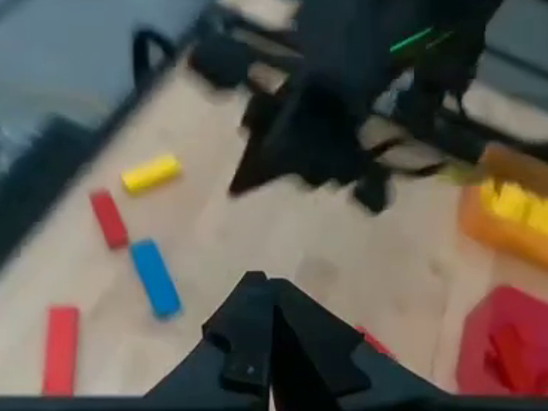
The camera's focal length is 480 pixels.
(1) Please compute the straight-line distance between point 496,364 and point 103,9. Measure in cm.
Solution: Close to 200 cm.
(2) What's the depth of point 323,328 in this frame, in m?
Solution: About 0.08 m from the camera.
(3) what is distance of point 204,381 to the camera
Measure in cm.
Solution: Roughly 6 cm from the viewpoint.
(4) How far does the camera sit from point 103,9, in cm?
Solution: About 200 cm.
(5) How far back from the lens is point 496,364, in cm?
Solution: Maybe 58 cm.
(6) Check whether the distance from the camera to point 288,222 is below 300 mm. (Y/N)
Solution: N.
